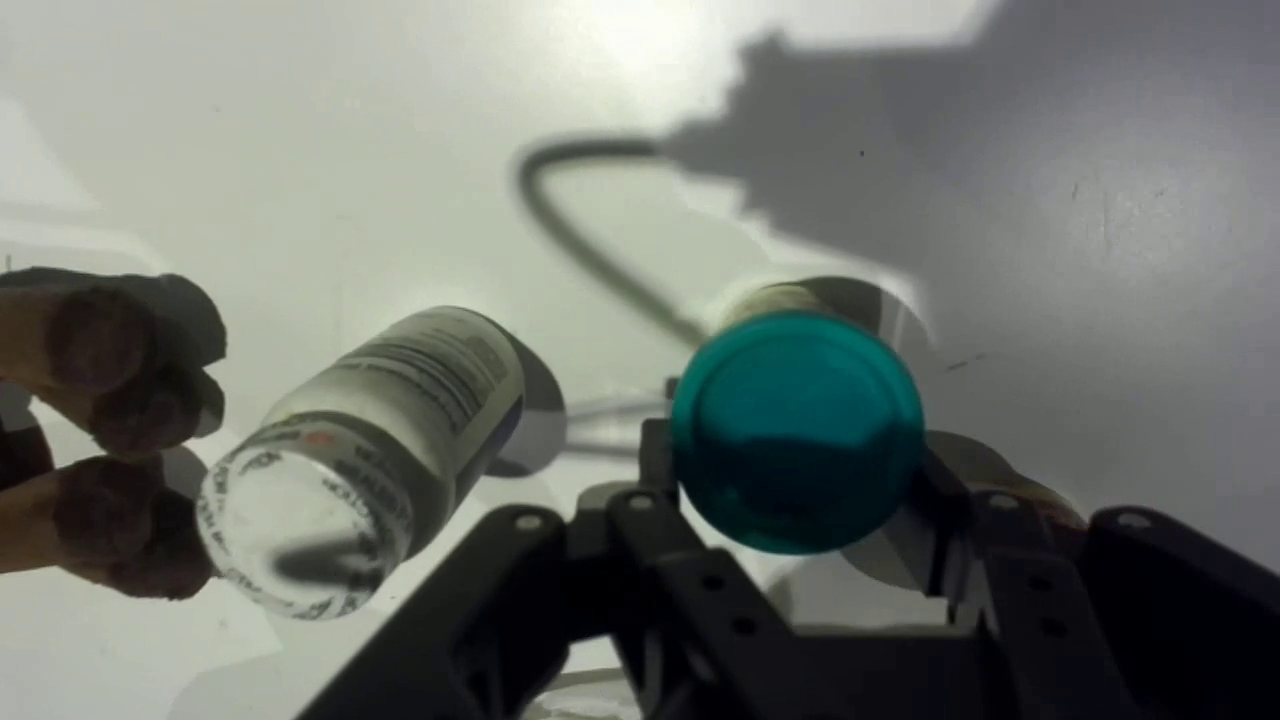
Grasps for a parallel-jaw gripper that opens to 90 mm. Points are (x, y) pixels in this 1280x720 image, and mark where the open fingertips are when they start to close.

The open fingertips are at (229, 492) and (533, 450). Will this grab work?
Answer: Yes

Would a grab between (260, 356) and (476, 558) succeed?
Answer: Yes

